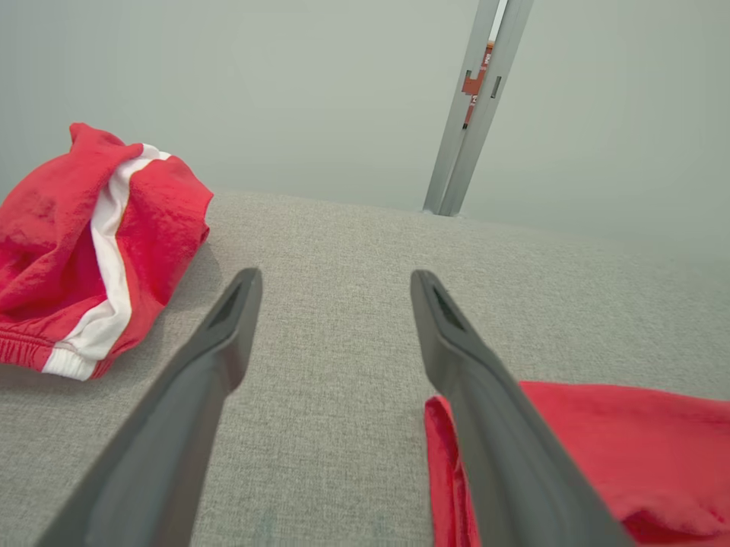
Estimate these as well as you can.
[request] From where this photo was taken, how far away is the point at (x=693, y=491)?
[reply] 19.5cm
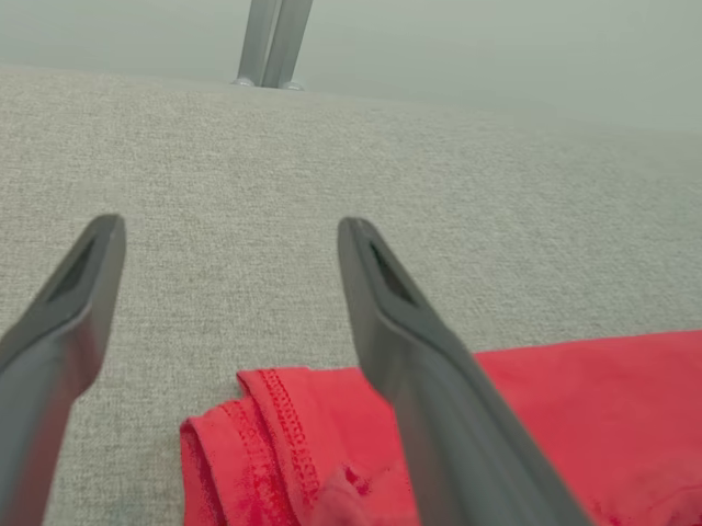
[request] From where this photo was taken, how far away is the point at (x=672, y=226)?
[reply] 37.9cm
